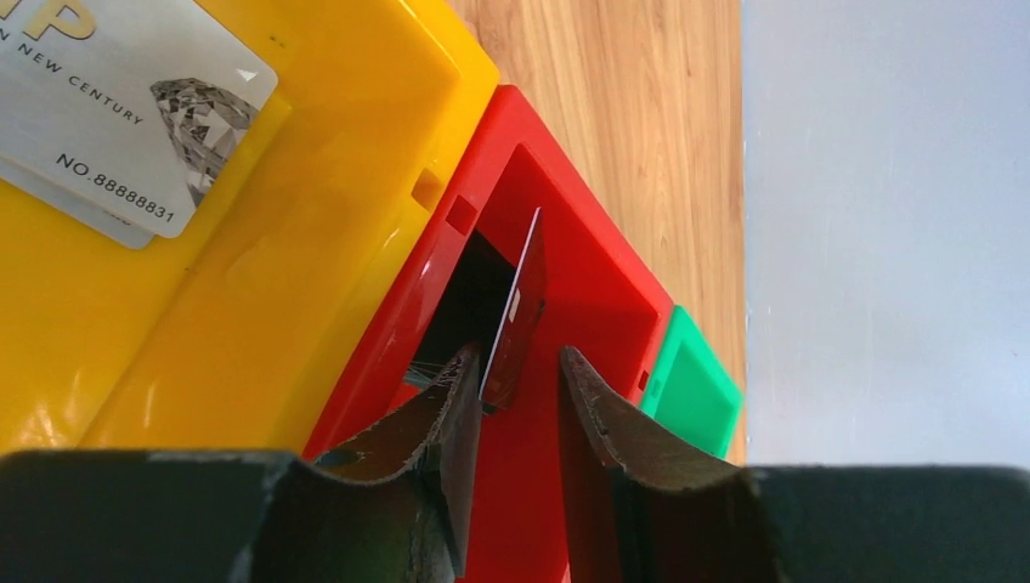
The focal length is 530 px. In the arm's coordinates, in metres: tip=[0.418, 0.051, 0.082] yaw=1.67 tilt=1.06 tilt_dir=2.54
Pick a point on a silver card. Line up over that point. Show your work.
Silver card: at (122, 109)
Where the gripper would land: (423, 334)
Gap right in the image ≈ -0.075 m
Gap up in the image ≈ 0.063 m
Image right, in the arm's axes = (cos(yaw), sin(yaw)) = (cos(1.67), sin(1.67)) = (-0.099, 0.995)
Image up, in the arm's axes = (-sin(yaw), cos(yaw)) = (-0.995, -0.099)
Move = gap right · image right + gap up · image up = -0.075 · (-0.099, 0.995) + 0.063 · (-0.995, -0.099) = (-0.055, -0.081) m
Target = tip + move = (0.418, 0.051) + (-0.055, -0.081) = (0.363, -0.030) m
Length of the move = √((-0.055)² + (-0.081)²) = 0.098 m
Already lined up (within 0.02 m)? 0.098 ≥ 0.02, so no
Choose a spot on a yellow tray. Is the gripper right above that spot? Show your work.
Yellow tray: at (303, 242)
Where the gripper would land: (423, 334)
Gap right in the image ≈ -0.053 m
Gap up in the image ≈ 0.033 m
Image right, in the arm's axes = (cos(yaw), sin(yaw)) = (cos(1.67), sin(1.67)) = (-0.099, 0.995)
Image up, in the arm's axes = (-sin(yaw), cos(yaw)) = (-0.995, -0.099)
Move = gap right · image right + gap up · image up = -0.053 · (-0.099, 0.995) + 0.033 · (-0.995, -0.099) = (-0.028, -0.056) m
Target = tip + move = (0.418, 0.051) + (-0.028, -0.056) = (0.390, -0.005) m
Length of the move = √((-0.028)² + (-0.056)²) = 0.063 m
Lined up (within 0.02 m)? 0.063 ≥ 0.02, so no
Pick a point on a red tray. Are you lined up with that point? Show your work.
Red tray: at (595, 304)
Where the gripper would land: (423, 334)
Gap right in the image ≈ 0.064 m
Gap up in the image ≈ 0.006 m
Image right, in the arm's axes = (cos(yaw), sin(yaw)) = (cos(1.67), sin(1.67)) = (-0.099, 0.995)
Image up, in the arm's axes = (-sin(yaw), cos(yaw)) = (-0.995, -0.099)
Move = gap right · image right + gap up · image up = 0.064 · (-0.099, 0.995) + 0.006 · (-0.995, -0.099) = (-0.012, 0.063) m
Target = tip + move = (0.418, 0.051) + (-0.012, 0.063) = (0.406, 0.114) m
Length of the move = √((-0.012)² + 0.063²) = 0.064 m
Lined up (within 0.02 m)? 0.064 ≥ 0.02, so no
